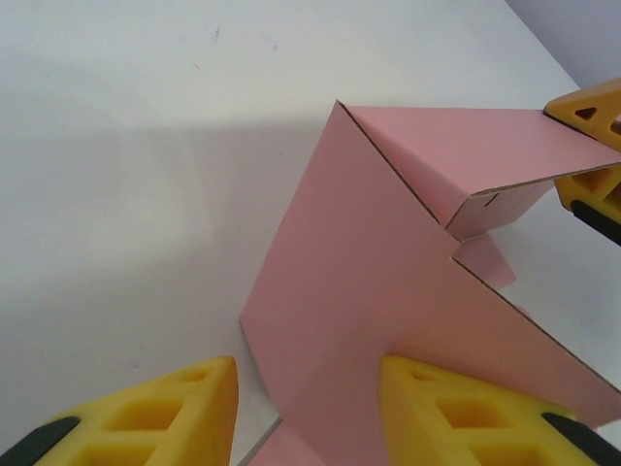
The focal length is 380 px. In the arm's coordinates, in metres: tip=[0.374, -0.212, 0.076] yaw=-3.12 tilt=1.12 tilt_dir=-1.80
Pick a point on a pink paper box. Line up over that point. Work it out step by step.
Pink paper box: pixel (370, 281)
Where the gripper would land: (237, 412)
Gap right in the image: about 0.004 m
Gap up in the image: about 0.017 m
Image right, in the arm's axes = (cos(yaw), sin(yaw)) = (cos(-3.12), sin(-3.12)) = (-1.000, -0.022)
Image up, in the arm's axes = (-sin(yaw), cos(yaw)) = (0.022, -1.000)
Move = gap right * image right + gap up * image up = 0.004 * (-1.000, -0.022) + 0.017 * (0.022, -1.000) = (-0.004, -0.017) m
Target = tip + move = (0.374, -0.212) + (-0.004, -0.017) = (0.370, -0.229) m
Distance to move = sqrt((-0.004)^2 + (-0.017)^2) = 0.017 m
Lined up before the move (within 0.02 m)? 0.017 < 0.02, so yes
